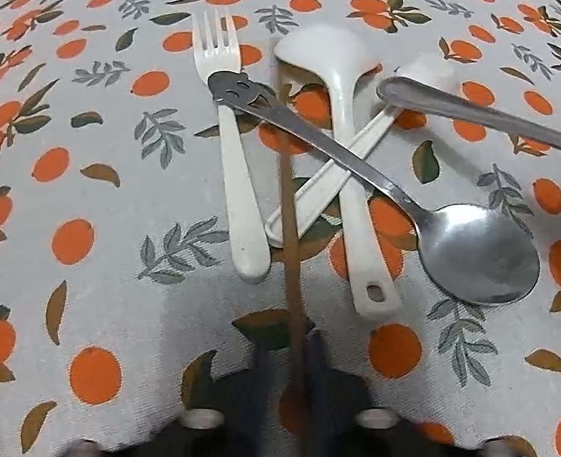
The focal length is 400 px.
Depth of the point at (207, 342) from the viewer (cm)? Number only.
13.0

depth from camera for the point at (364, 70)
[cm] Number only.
17.7

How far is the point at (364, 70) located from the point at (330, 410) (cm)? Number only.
15.3

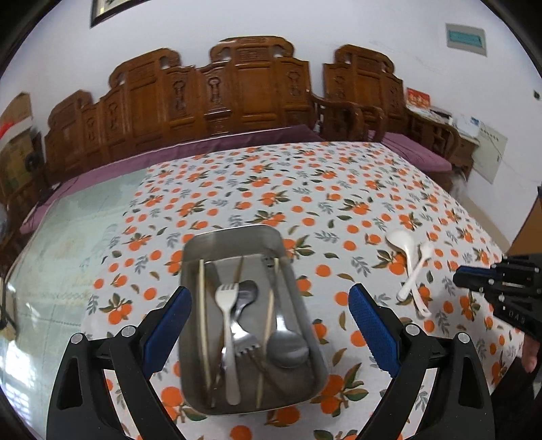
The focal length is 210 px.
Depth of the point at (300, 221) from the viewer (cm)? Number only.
35.2

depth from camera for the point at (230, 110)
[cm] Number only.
108.1

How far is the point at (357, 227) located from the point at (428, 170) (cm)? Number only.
90.4

